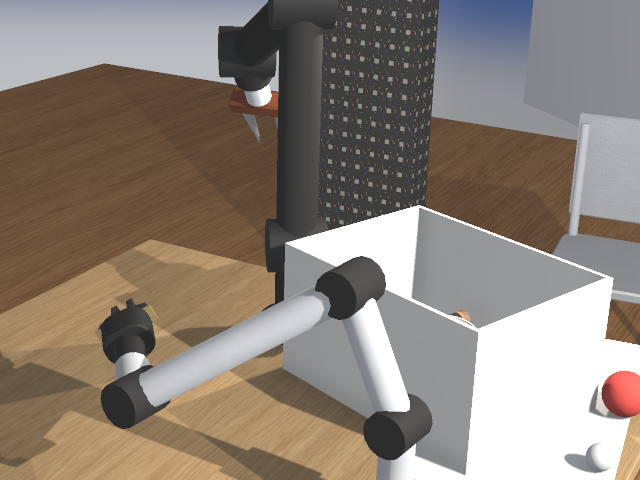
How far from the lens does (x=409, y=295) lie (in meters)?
1.958

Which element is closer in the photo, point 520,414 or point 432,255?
point 520,414

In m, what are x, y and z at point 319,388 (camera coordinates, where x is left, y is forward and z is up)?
(0.001, 1.743, -0.234)

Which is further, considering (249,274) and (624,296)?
(624,296)

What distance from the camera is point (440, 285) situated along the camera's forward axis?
1907 mm

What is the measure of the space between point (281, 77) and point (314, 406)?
52.0cm

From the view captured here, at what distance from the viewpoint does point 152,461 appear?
154.0cm

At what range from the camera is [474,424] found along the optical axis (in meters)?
1.507

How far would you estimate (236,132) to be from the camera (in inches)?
241.48

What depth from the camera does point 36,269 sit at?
425.3 cm

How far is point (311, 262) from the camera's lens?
168.8cm

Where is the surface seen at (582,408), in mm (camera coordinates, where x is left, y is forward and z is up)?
(-401, 1689, -257)

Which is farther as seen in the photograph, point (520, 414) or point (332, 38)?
point (332, 38)

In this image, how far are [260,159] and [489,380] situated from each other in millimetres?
4252

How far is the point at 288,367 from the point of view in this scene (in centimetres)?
179.5

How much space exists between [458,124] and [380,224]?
15.356ft

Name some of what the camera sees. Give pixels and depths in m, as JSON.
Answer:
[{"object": "ball", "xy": [622, 393], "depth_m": 1.656}]

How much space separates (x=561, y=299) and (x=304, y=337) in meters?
0.415
